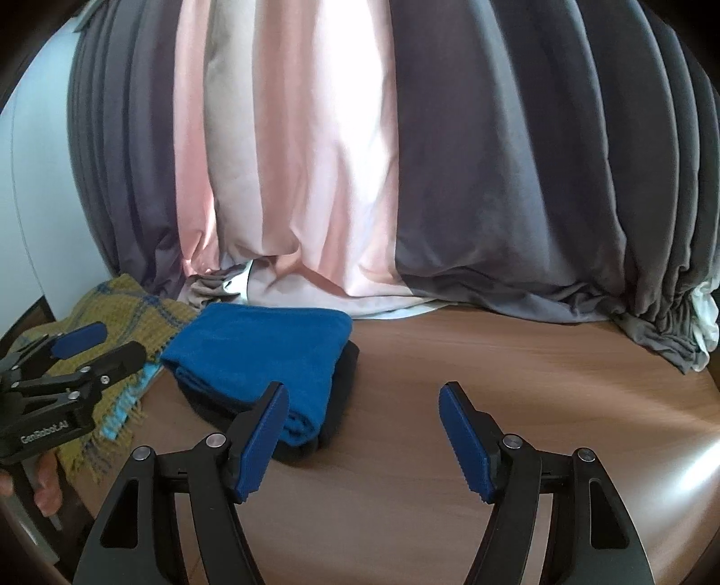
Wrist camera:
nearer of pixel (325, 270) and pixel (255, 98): Pixel (255, 98).
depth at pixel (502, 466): 6.7 centimeters.
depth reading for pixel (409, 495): 24.9 centimeters.
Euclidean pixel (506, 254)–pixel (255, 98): 47.8 centimeters.
